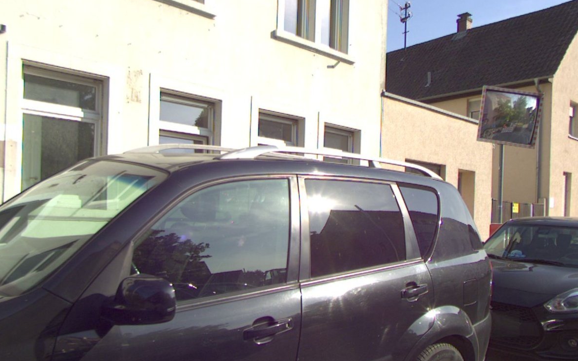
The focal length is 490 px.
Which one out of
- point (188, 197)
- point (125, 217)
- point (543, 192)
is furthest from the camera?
point (543, 192)

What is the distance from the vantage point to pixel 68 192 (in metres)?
2.35

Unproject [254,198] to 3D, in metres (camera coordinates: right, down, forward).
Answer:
(-0.17, 0.08, 2.27)

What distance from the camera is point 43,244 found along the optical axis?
173 cm

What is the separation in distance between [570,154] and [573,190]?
4.58ft

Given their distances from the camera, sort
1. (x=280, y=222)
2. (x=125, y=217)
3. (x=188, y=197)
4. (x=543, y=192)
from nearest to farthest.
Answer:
(x=125, y=217)
(x=188, y=197)
(x=280, y=222)
(x=543, y=192)

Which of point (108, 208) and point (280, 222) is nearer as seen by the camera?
point (108, 208)

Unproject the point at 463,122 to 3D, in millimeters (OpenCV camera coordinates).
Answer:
(4760, -1506, 13989)

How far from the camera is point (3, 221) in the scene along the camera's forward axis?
8.40ft

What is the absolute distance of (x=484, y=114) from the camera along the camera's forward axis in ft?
28.4

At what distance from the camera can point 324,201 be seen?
2.40 meters

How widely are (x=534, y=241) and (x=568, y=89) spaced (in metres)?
14.9

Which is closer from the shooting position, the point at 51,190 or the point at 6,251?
the point at 6,251

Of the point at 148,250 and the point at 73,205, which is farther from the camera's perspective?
the point at 148,250

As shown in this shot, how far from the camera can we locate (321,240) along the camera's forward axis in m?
2.45

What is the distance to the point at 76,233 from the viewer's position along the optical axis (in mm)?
1777

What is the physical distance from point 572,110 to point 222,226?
20.9 metres

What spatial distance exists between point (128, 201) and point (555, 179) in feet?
63.5

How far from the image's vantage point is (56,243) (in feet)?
5.67

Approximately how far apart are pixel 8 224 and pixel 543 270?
4.87 meters

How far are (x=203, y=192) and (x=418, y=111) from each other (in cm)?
1116

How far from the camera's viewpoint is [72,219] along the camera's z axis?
5.97ft

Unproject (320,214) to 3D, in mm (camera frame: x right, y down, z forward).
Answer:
(142, 157, 2305)
